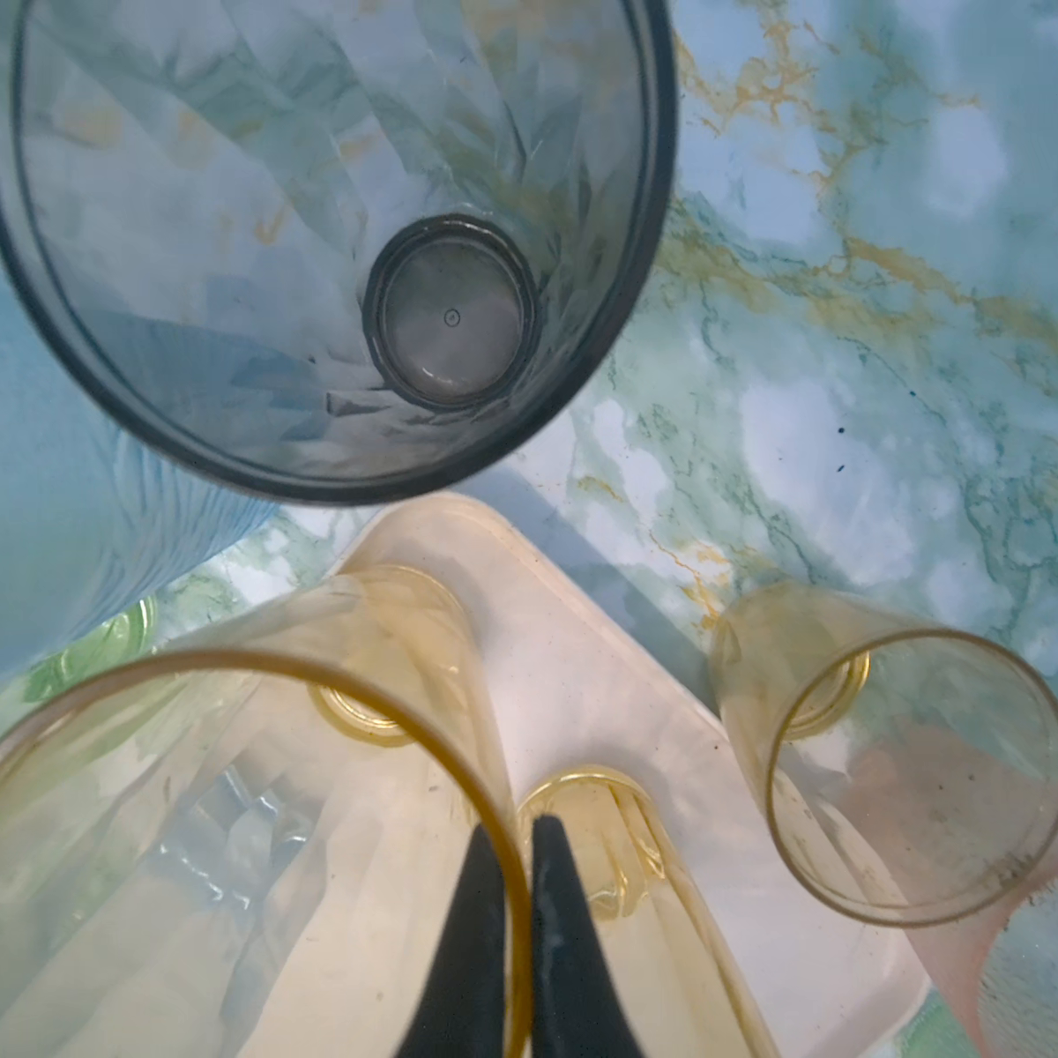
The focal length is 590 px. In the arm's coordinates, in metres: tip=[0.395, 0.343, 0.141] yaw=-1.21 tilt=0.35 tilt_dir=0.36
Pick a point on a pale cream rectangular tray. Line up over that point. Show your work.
Pale cream rectangular tray: pixel (604, 659)
Spot straight below the gripper: (500, 614)
Gap right in the picture ≈ 0.038 m
Gap up in the picture ≈ -0.016 m
Picture right, in the arm's axes = (cos(yaw), sin(yaw)) = (cos(-1.21), sin(-1.21)) = (0.353, -0.936)
Picture up, in the arm's axes = (-sin(yaw), cos(yaw)) = (0.936, 0.353)
Move = gap right × picture right + gap up × picture up = 0.038 × (0.353, -0.936) + (-0.016) × (0.936, 0.353) = (-0.002, -0.041) m
New position = tip + move = (0.395, 0.343) + (-0.002, -0.041) = (0.393, 0.302) m
Distance to move = √((-0.002)² + (-0.041)²) = 0.041 m
Lined up before moving (within 0.02 m)? 0.041 ≥ 0.02, so no
